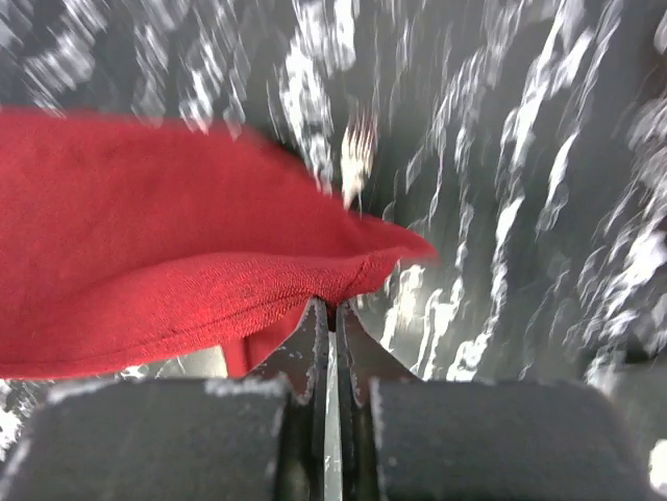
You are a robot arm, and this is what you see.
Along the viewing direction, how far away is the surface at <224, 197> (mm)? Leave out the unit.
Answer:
379
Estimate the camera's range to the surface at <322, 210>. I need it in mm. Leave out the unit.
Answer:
386
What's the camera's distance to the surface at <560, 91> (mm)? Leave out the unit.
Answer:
385
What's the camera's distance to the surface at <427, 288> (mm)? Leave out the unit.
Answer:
395
